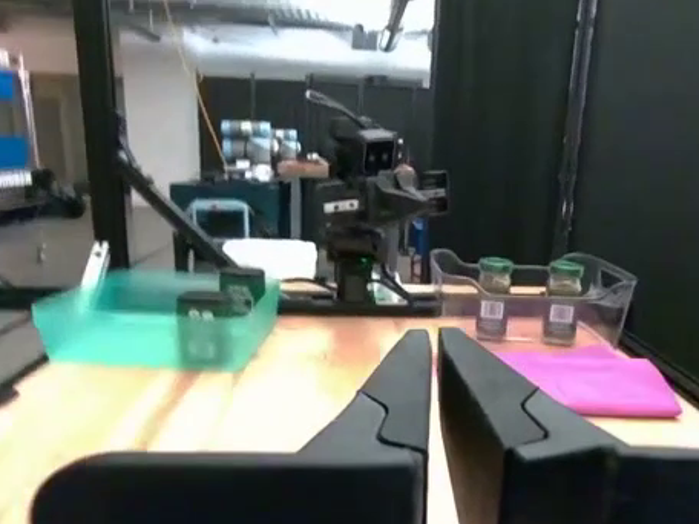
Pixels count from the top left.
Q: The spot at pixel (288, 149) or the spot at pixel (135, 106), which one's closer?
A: Looks like the spot at pixel (288, 149).
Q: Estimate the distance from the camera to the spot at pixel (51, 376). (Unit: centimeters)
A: Looks like 57 cm.
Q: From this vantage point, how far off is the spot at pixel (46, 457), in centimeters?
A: About 42 cm from the camera.
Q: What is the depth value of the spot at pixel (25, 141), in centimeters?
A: That's 389 cm.
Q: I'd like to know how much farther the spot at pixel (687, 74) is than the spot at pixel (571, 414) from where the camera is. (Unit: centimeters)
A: Roughly 114 cm farther from the camera.
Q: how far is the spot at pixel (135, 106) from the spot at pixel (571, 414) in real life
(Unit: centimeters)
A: It's about 522 cm.
